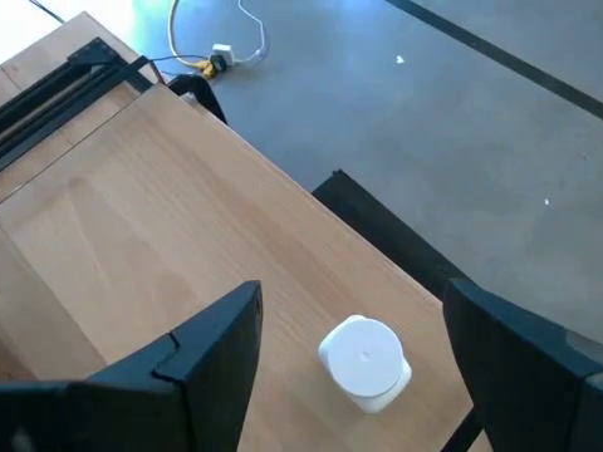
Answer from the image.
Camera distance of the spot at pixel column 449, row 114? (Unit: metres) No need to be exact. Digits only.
1.5
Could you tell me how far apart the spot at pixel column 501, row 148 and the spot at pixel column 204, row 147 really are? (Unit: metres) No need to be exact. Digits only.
1.4
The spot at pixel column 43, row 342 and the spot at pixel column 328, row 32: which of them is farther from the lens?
spot at pixel column 328, row 32
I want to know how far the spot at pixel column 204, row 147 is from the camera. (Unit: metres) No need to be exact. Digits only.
0.4
